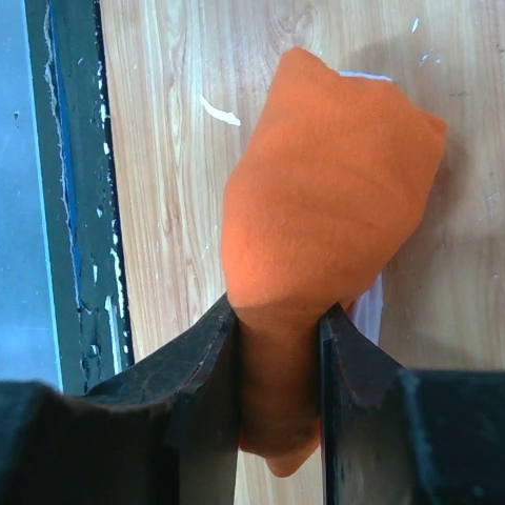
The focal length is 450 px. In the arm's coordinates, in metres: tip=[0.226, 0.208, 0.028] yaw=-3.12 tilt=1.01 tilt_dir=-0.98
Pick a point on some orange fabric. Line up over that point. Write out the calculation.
Orange fabric: at (329, 184)
Where the gripper would land: (326, 294)
Offset right in the picture ≈ 0.034 m
Offset up in the picture ≈ 0.036 m
Picture right, in the arm's axes = (cos(yaw), sin(yaw)) = (cos(-3.12), sin(-3.12)) = (-1.000, -0.022)
Picture up, in the arm's axes = (-sin(yaw), cos(yaw)) = (0.022, -1.000)
Move = offset right · picture right + offset up · picture up = 0.034 · (-1.000, -0.022) + 0.036 · (0.022, -1.000) = (-0.033, -0.037) m
New position = tip + move = (0.226, 0.208) + (-0.033, -0.037) = (0.193, 0.171) m
Length of the move = √((-0.033)² + (-0.037)²) = 0.050 m
Already lined up (within 0.02 m)? 0.050 ≥ 0.02, so no
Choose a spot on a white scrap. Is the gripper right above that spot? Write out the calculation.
White scrap: at (221, 115)
Where the gripper would land: (326, 294)
Offset right in the picture ≈ -0.062 m
Offset up in the picture ≈ 0.073 m
Picture right, in the arm's axes = (cos(yaw), sin(yaw)) = (cos(-3.12), sin(-3.12)) = (-1.000, -0.022)
Picture up, in the arm's axes = (-sin(yaw), cos(yaw)) = (0.022, -1.000)
Move = offset right · picture right + offset up · picture up = -0.062 · (-1.000, -0.022) + 0.073 · (0.022, -1.000) = (0.064, -0.072) m
New position = tip + move = (0.226, 0.208) + (0.064, -0.072) = (0.290, 0.136) m
Length of the move = √(0.064² + (-0.072)²) = 0.096 m
Lined up (within 0.02 m)? 0.096 ≥ 0.02, so no
